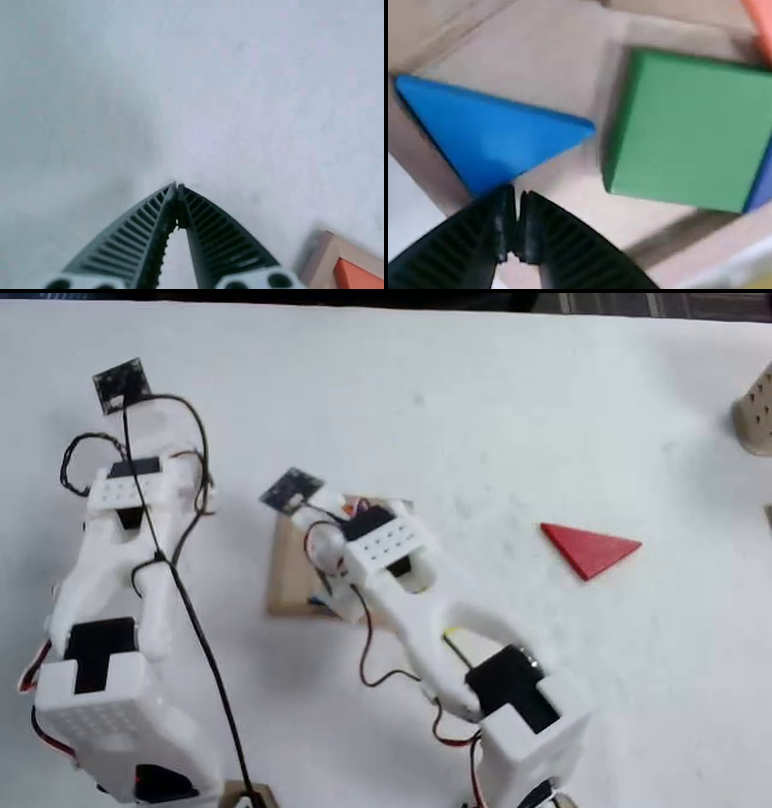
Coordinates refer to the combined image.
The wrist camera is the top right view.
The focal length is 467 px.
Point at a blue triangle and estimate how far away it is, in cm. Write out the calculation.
Pixel: (485, 134)
Edge pixels: (471, 193), (496, 96)
Apparent size = √((496 - 471)² + (193 - 96)²) = 100 px
Real size ≈ 2.8 cm
Distance = focal length · real size / apparent size = 467 · 2.8 / 100 = 13.1 cm
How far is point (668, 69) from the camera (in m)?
0.114
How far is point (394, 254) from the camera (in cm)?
14.0
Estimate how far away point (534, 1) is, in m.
0.113
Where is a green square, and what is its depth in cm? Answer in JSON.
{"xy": [692, 130], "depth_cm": 12.0}
